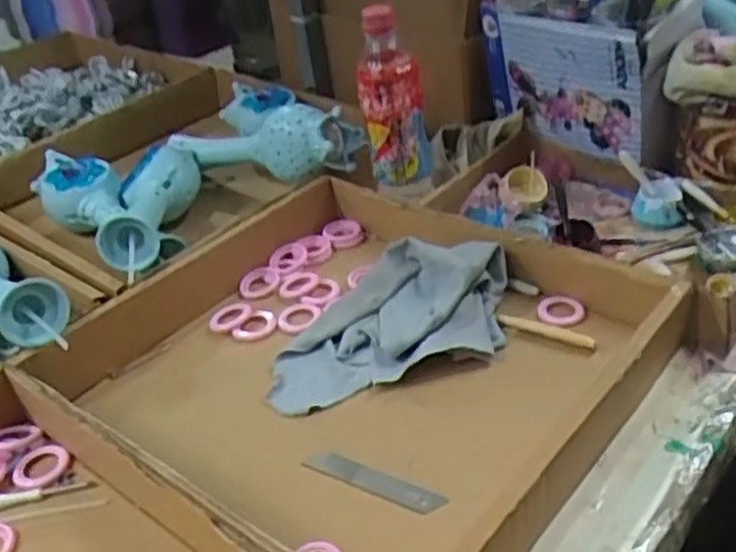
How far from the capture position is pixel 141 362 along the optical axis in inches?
25.02

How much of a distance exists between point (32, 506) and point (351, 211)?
0.385 metres

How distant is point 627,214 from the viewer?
2.377ft

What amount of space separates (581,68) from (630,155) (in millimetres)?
96

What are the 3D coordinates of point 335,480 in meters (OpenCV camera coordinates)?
(-0.021, 0.134, 0.510)

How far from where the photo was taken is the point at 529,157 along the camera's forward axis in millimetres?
784

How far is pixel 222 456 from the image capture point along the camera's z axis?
0.538 metres

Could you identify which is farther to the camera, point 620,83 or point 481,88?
point 481,88

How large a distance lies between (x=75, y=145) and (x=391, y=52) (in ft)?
1.389

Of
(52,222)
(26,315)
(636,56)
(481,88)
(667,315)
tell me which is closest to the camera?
(667,315)

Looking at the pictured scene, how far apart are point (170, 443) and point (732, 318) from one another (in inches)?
16.31

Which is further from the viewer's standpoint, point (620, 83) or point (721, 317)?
point (620, 83)

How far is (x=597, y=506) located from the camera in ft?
1.538

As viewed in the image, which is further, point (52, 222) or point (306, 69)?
point (306, 69)

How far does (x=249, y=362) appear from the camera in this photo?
0.617 m

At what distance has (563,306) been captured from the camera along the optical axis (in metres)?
0.627

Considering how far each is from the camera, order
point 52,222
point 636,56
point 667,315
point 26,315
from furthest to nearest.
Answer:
point 52,222 → point 636,56 → point 26,315 → point 667,315

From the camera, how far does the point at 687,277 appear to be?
0.660 metres

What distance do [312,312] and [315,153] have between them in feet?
0.589

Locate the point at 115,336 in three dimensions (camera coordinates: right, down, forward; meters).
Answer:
(-0.200, 0.048, 0.627)

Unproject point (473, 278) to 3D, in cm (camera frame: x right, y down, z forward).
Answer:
(8.3, 0.2, 60.5)

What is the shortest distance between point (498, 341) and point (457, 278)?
5.8 cm

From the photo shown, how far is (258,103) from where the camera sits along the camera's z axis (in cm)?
89.9
